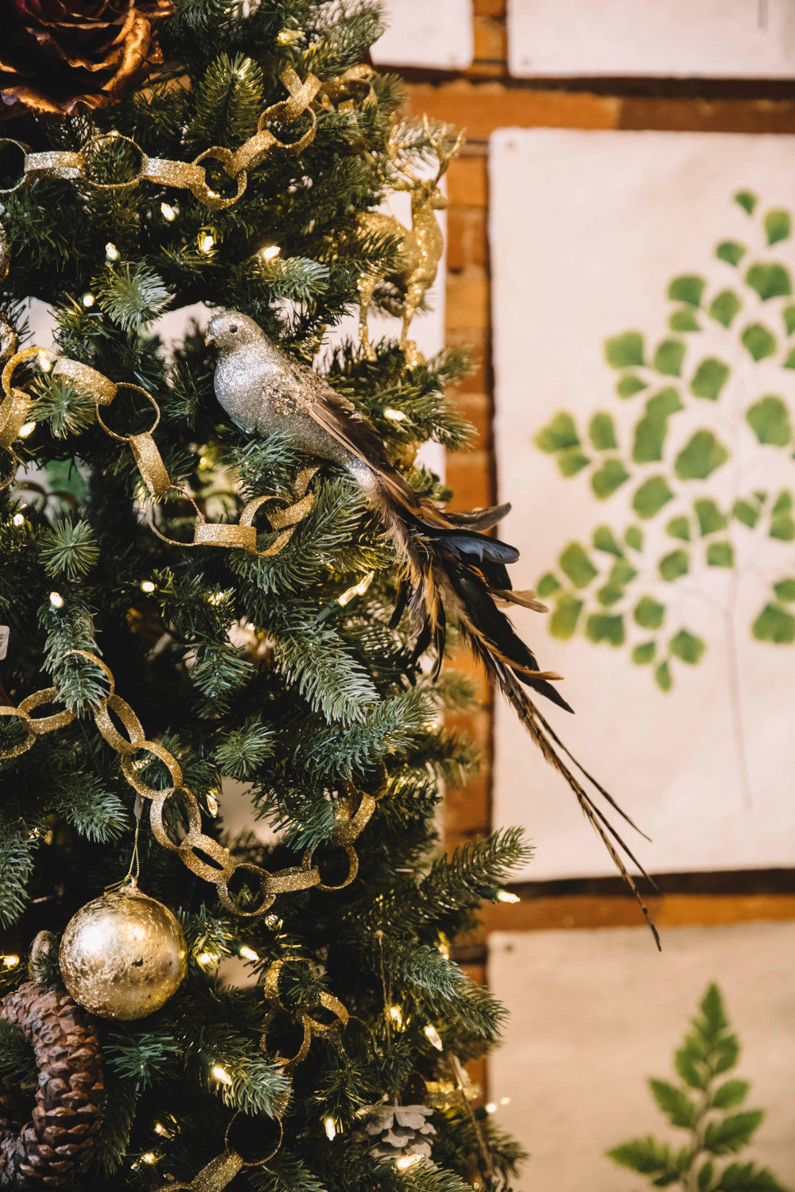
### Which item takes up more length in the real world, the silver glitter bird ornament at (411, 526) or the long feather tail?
silver glitter bird ornament

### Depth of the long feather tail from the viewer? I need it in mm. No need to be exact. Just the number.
595

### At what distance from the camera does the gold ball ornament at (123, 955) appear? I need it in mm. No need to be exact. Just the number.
541

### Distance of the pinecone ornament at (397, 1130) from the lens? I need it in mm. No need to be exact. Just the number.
642

